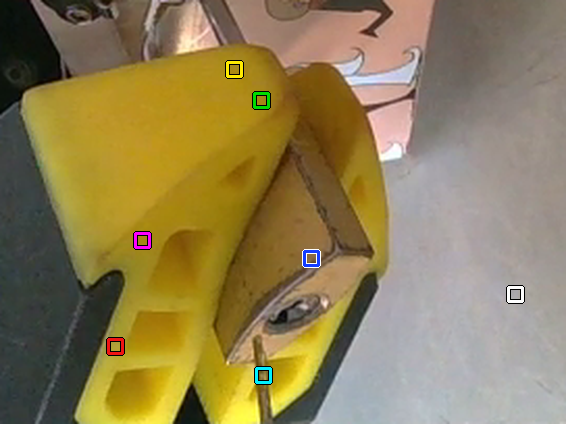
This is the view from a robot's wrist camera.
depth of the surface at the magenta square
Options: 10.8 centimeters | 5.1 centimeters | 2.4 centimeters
10.8 centimeters
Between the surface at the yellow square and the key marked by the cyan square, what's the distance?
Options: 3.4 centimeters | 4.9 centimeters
4.9 centimeters
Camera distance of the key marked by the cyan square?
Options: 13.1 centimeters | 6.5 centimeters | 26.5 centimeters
13.1 centimeters
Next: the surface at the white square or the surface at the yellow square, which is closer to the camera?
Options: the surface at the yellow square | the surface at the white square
the surface at the yellow square
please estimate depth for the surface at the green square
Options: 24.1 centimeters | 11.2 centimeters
11.2 centimeters
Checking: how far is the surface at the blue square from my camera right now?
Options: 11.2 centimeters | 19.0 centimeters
11.2 centimeters
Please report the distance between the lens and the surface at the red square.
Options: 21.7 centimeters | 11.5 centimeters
11.5 centimeters
